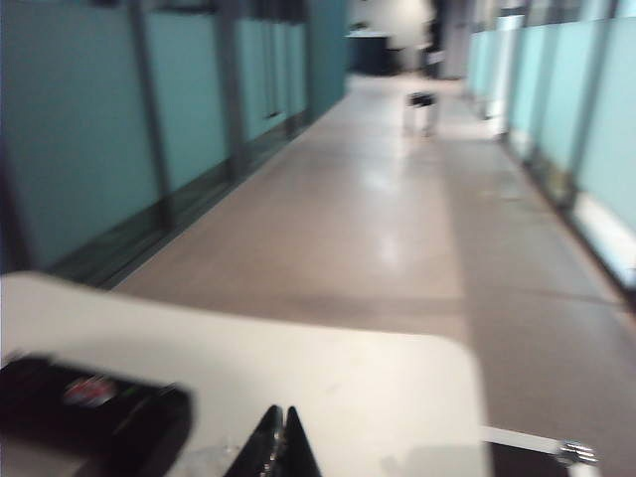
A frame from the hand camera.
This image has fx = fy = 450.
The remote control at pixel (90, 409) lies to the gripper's left.
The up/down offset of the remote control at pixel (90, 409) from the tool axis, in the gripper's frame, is 11 inches down.
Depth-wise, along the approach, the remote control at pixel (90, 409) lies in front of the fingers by 9 inches.
